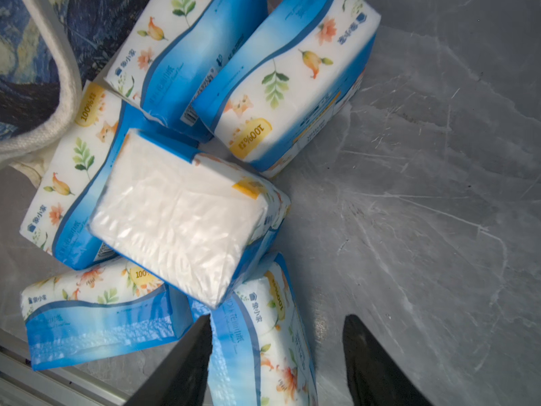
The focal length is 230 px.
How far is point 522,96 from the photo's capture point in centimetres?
20.6

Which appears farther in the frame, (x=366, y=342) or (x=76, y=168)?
(x=76, y=168)

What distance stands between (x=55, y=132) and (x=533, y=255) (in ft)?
1.378

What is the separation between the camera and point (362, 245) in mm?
233

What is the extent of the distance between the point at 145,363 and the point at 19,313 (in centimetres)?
19.1

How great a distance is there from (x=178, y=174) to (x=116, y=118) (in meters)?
0.099

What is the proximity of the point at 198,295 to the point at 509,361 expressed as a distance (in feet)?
0.961

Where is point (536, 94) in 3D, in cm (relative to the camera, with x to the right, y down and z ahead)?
(25.3, -9.6, 20.4)

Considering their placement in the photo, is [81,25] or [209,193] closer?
[209,193]

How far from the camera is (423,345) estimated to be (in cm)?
22.3

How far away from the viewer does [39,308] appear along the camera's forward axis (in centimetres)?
19.4

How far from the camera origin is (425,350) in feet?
0.730

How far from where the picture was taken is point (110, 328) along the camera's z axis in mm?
184

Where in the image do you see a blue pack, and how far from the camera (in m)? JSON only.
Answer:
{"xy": [259, 351], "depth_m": 0.160}

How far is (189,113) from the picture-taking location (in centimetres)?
18.6

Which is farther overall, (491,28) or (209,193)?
(491,28)

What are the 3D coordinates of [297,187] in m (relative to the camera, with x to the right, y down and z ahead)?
(0.030, -0.016, 0.245)

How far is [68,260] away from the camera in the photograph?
0.625 feet
